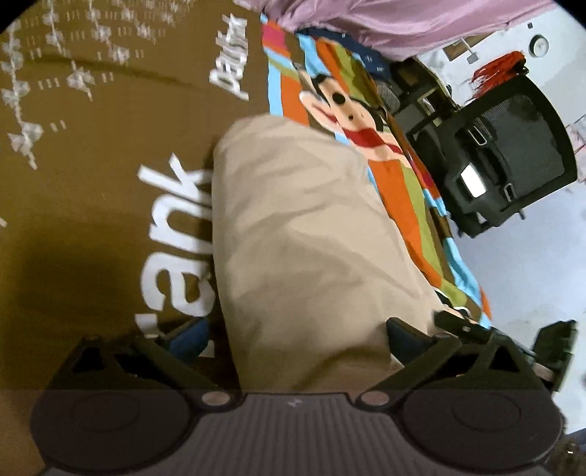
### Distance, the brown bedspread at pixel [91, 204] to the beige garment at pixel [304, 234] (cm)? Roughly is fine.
14

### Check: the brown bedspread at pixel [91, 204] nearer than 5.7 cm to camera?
No.

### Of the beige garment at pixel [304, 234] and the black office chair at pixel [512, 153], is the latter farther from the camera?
Yes.

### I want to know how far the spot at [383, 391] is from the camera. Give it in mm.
60

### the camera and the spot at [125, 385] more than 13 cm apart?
No.

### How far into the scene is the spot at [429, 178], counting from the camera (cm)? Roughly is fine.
62

